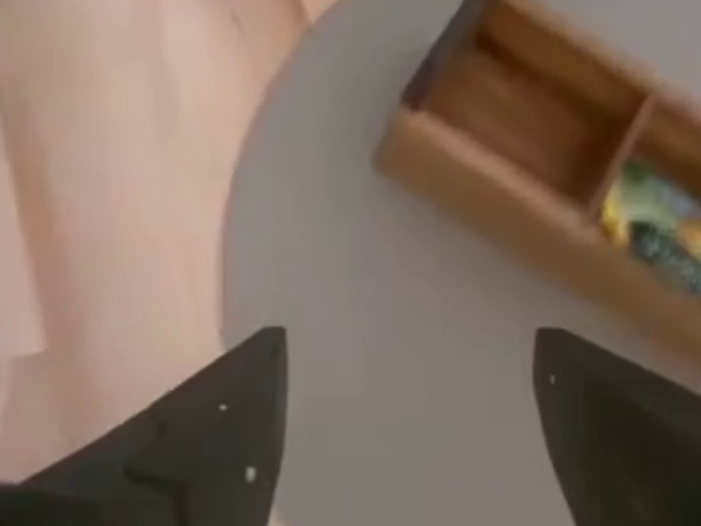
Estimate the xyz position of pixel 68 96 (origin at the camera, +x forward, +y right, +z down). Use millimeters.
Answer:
(274, -120, -71)

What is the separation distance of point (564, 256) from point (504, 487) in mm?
95

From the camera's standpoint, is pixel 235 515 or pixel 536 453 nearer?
pixel 235 515

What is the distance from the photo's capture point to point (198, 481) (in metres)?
0.062

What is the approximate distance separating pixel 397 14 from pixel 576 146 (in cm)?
10.3

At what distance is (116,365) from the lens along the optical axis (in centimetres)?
25.2

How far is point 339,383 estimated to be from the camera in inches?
10.22

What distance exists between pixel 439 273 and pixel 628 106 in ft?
0.342

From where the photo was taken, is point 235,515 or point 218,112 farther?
point 218,112

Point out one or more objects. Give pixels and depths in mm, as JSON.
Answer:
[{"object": "green-and-yellow packet", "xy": [680, 238], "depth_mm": 245}]

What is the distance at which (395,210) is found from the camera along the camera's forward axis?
278 mm

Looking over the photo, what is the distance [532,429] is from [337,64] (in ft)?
0.587

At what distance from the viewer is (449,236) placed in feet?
0.913

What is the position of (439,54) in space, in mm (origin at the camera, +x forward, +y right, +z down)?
(224, 31, -73)

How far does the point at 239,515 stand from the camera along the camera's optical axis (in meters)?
0.077

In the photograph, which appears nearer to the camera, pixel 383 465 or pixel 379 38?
pixel 383 465

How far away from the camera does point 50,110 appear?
27.2cm

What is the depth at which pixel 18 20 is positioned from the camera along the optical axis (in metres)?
0.279
